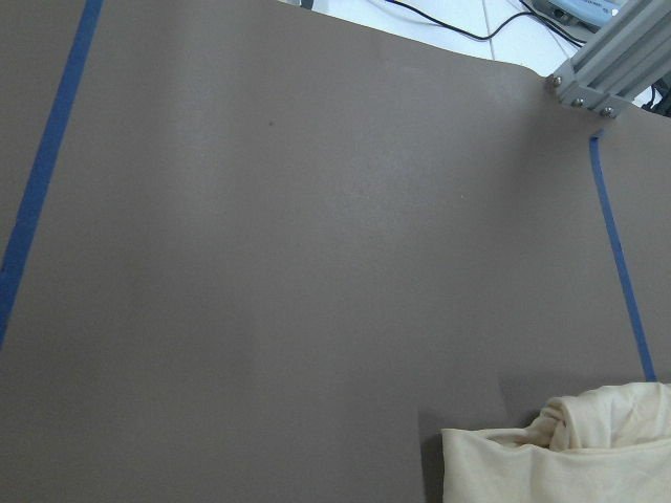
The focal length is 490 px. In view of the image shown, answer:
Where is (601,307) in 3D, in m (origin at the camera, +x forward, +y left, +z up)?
(0.351, -0.191, -0.038)

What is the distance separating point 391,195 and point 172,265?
150 millimetres

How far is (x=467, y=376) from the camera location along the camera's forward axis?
293 millimetres

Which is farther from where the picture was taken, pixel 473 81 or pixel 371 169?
pixel 473 81

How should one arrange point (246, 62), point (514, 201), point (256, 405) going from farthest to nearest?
point (514, 201) > point (246, 62) > point (256, 405)

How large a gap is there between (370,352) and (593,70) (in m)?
0.301

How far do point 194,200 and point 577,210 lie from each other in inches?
11.41

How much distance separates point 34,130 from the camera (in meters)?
0.265

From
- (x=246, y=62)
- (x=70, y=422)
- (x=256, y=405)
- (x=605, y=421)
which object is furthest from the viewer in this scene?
(x=246, y=62)

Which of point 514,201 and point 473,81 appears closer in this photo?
point 514,201

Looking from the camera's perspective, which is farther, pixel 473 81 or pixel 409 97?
pixel 473 81

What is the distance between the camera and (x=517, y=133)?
0.396 metres

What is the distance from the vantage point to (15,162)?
0.835 ft

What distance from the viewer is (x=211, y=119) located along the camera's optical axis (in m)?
0.305

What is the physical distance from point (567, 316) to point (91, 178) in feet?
1.027

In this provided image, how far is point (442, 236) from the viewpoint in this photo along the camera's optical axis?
1.080 feet

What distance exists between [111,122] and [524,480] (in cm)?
31.2

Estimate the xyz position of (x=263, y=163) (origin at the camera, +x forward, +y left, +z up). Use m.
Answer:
(0.305, 0.045, 0.057)

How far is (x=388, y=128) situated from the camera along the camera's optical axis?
352mm

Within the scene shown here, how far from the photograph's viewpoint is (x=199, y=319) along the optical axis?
25.3cm

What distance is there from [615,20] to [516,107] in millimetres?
92

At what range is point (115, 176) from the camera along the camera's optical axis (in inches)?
10.60

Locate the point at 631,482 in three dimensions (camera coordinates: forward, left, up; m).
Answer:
(0.297, -0.181, -0.140)
